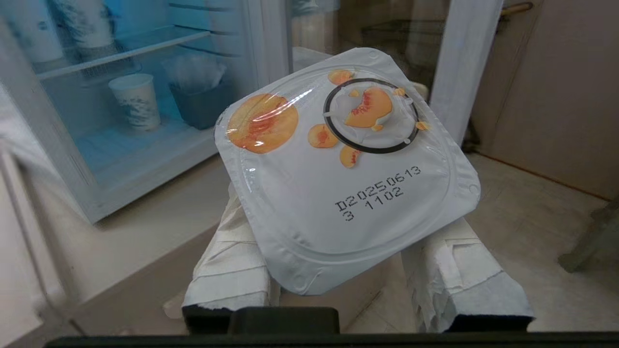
Question: How long is the paper cup at (135,102) at its longest point?
A: 3.9 in
B: 8.6 in
C: 1.8 in
D: 0.8 in
Answer: A: 3.9 in

Question: How far away does the paper cup at (135,102) sit from the point where this was shot?
A: 12.9 in
B: 7.6 in
C: 22.1 in
D: 37.8 in
Answer: C: 22.1 in

